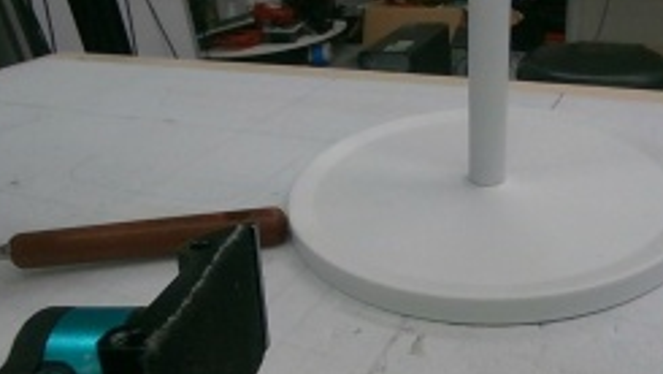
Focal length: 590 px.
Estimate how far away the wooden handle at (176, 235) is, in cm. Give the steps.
Real size ~ 12.5 cm
Edge pixels: (9, 253), (286, 224)
Size in the image = sqrt((286 - 9)**2 + (253 - 224)**2) = 279 px
Distance = focal length * real size / size in the image = 590 * 12.5 / 279 = 26.4 cm
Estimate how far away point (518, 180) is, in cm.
30.5
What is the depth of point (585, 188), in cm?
29.2
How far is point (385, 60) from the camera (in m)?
1.779
